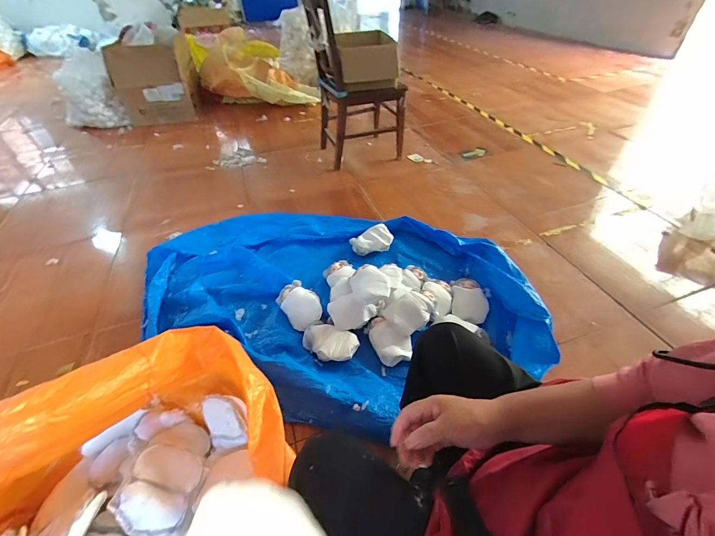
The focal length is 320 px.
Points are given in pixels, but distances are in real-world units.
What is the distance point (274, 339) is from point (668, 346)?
4.145 ft

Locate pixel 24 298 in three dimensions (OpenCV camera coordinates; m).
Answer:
(-1.274, 0.115, 1.243)

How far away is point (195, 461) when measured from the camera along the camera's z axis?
2.437ft

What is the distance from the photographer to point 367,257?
133.0 centimetres

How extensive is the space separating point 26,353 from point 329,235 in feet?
3.618

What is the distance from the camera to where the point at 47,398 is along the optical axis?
53.3cm

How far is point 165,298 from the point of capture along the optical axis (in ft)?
3.857

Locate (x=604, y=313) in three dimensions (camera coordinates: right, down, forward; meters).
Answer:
(0.869, 0.159, 1.142)

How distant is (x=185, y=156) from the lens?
6.627 feet

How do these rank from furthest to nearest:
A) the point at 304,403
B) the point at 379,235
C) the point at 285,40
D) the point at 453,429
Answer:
the point at 285,40, the point at 379,235, the point at 304,403, the point at 453,429

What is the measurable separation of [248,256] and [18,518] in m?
0.900

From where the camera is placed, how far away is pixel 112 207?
153.3 centimetres

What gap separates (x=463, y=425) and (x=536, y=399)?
9.7 centimetres

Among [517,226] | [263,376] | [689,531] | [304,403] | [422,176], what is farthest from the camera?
[422,176]

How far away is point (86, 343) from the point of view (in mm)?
1105

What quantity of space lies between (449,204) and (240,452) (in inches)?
54.59

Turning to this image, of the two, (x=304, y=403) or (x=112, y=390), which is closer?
(x=112, y=390)

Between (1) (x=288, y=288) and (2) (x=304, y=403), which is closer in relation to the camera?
(2) (x=304, y=403)

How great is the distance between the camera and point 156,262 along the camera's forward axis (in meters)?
1.290

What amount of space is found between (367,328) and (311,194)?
920 millimetres

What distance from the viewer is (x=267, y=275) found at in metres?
1.236

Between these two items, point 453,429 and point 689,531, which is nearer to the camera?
point 689,531

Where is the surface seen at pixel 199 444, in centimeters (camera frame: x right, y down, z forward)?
(-38.7, 43.1, 79.4)
